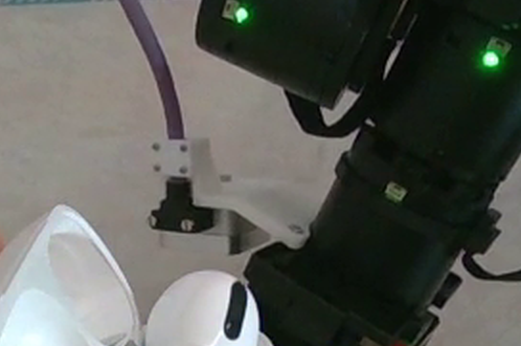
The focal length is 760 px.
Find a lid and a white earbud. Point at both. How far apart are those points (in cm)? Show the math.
Lid: pixel (39, 306), depth ~ 8.0 cm
White earbud: pixel (203, 329), depth ~ 9.4 cm
Gap across the image ~ 1.8 cm
Depth gap = 9.4 - 8.0 = 1.4 cm
Total distance = sqrt(gap across the image**2 + depth gap**2) = sqrt(1.8**2 + 1.4**2) = 2.3 cm
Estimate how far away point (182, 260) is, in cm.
43.9
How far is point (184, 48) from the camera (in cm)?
64.9
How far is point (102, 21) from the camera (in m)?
0.64
